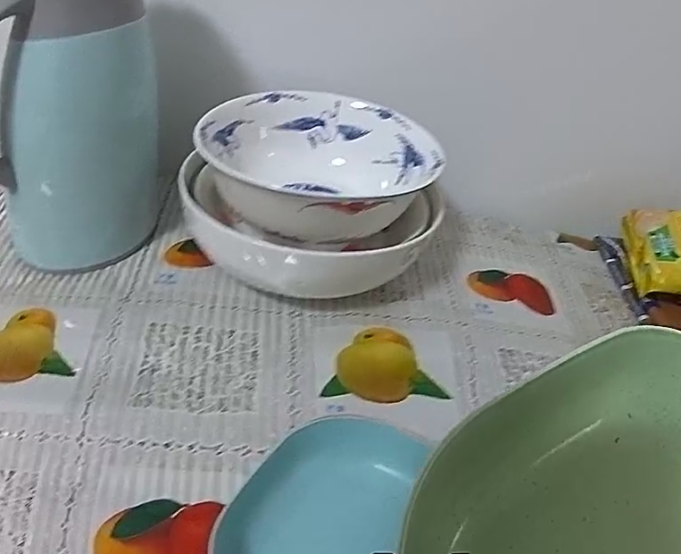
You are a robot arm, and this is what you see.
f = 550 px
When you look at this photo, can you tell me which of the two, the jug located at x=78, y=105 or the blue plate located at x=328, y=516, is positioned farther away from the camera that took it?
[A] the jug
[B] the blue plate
[A]
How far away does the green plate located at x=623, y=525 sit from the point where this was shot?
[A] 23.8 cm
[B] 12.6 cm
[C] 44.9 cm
[B]
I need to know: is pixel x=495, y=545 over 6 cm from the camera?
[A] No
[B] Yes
[B]
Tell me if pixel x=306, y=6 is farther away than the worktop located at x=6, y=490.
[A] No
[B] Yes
[B]
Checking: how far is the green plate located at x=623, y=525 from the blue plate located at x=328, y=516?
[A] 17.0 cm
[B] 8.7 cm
[A]
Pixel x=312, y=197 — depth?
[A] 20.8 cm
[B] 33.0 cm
[B]
